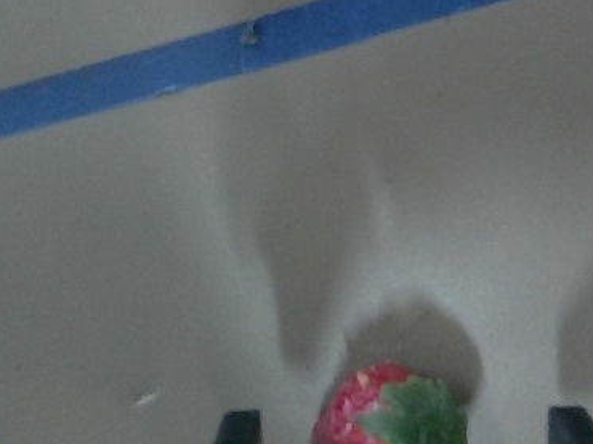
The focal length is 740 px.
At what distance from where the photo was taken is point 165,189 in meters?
0.162

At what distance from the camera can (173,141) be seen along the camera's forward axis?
6.20 inches

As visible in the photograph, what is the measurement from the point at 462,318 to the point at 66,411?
0.321ft

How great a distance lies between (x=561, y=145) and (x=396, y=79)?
1.38 inches

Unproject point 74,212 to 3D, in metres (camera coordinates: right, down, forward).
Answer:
(-0.049, -0.002, 0.168)

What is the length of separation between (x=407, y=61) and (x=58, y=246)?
88 millimetres

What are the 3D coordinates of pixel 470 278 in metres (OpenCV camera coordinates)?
(0.037, 0.012, 0.156)

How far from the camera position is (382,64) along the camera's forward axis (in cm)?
14.4

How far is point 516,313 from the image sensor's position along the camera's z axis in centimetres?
15.7

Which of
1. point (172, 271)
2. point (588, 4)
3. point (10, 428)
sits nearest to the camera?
point (588, 4)

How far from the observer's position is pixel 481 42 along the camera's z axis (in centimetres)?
13.9

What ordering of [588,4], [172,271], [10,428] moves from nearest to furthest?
[588,4]
[172,271]
[10,428]

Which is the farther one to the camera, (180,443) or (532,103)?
(180,443)

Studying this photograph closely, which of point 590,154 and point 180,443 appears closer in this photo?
point 590,154

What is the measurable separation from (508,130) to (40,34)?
97 mm

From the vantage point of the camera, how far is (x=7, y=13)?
0.507 ft

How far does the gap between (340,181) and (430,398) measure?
0.154ft

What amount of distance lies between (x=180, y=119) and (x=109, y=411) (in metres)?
0.075

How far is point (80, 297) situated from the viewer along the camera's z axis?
6.88 inches

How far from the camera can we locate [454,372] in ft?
0.539

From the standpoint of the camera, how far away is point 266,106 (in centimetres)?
15.1

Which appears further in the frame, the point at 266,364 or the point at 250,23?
the point at 266,364

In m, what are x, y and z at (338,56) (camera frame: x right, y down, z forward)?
(0.008, -0.033, 0.145)
